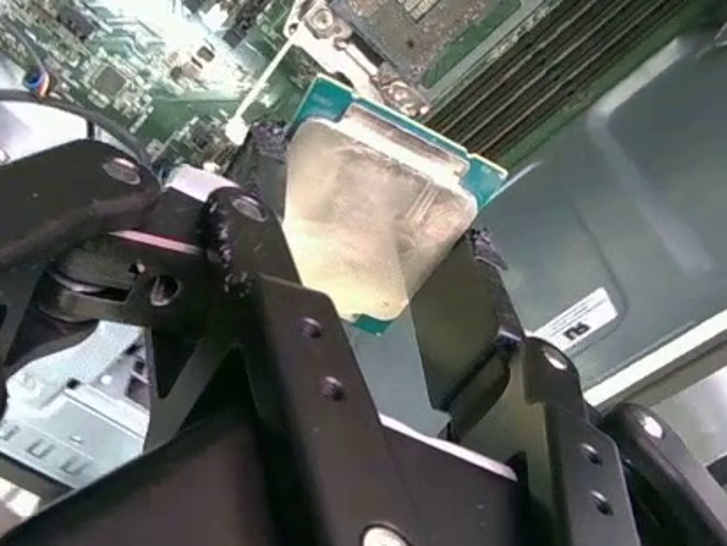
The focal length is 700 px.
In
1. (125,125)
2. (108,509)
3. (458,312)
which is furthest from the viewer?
(125,125)

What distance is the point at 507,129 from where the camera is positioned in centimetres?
32.3

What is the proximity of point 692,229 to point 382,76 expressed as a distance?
0.138 meters

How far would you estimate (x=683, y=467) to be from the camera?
0.108 m

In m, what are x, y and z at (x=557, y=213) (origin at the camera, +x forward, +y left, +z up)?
(0.295, -0.080, 0.025)

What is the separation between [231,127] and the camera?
0.318 meters

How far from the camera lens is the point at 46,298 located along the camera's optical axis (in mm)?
96

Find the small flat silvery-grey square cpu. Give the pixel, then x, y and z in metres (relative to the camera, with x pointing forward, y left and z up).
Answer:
(365,210), at (0.145, 0.000, 0.013)

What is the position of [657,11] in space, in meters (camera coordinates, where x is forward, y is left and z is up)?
(0.294, -0.121, 0.108)

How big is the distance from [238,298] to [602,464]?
0.174ft

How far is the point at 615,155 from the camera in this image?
29.1 cm

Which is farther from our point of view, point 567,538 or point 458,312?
point 458,312

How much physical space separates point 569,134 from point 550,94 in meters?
0.021

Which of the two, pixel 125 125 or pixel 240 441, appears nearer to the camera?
pixel 240 441

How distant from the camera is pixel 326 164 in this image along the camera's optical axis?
13.8cm

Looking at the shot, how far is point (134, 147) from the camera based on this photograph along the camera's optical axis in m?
0.306

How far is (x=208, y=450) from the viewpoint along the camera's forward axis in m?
0.071

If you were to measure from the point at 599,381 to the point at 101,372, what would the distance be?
21.3 cm
